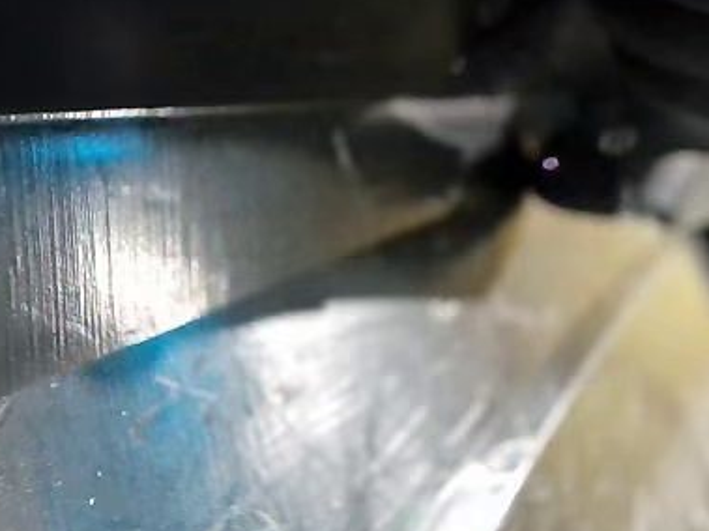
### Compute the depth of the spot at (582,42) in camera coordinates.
Around 132 millimeters

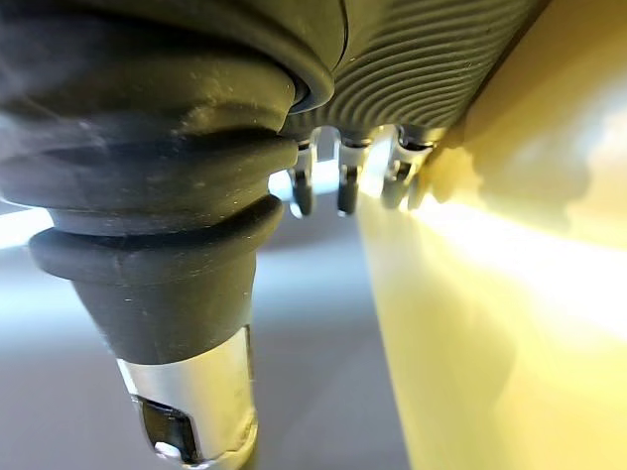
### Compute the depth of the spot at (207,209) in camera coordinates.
Around 60 millimeters

